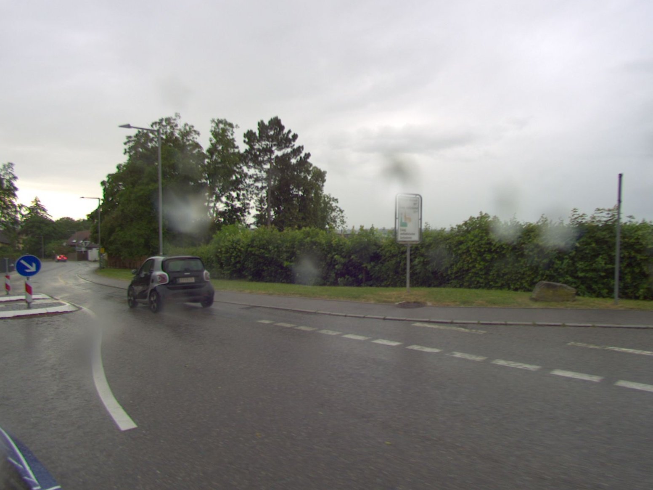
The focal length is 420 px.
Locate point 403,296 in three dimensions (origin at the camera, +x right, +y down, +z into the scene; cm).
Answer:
(208, 136, 1132)

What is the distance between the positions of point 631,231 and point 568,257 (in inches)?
67.4

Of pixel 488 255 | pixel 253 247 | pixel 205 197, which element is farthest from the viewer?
pixel 205 197

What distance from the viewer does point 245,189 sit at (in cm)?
5407

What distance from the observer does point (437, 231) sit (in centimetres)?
1583

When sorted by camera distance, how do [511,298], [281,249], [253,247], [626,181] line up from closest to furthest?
[626,181], [511,298], [281,249], [253,247]

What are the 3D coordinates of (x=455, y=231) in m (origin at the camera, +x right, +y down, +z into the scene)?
(4.75, -0.48, 15.23)

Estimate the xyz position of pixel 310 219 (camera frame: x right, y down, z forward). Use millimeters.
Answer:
(-2118, -3295, 55801)

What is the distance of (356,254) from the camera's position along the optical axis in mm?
18316

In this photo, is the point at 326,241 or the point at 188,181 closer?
the point at 326,241

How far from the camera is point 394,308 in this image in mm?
9990

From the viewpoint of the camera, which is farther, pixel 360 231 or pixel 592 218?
pixel 360 231

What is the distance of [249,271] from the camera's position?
25051mm

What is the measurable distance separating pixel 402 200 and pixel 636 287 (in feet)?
22.3

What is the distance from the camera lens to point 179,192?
149 feet

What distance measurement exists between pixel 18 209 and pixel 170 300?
262 ft

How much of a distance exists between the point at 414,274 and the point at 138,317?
9732 mm

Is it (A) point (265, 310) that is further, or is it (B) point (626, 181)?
(A) point (265, 310)

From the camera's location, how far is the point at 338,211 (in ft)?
229

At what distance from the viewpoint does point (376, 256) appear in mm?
18523

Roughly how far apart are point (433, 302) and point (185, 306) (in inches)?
241

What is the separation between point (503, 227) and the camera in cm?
1357

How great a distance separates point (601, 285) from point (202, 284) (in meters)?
10.8
